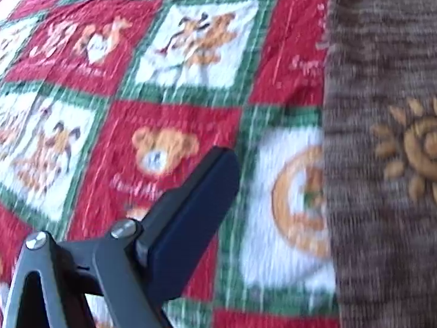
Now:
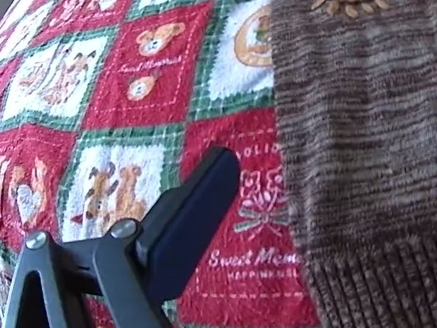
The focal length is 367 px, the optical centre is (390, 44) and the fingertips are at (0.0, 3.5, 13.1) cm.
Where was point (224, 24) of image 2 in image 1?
[255, 163]
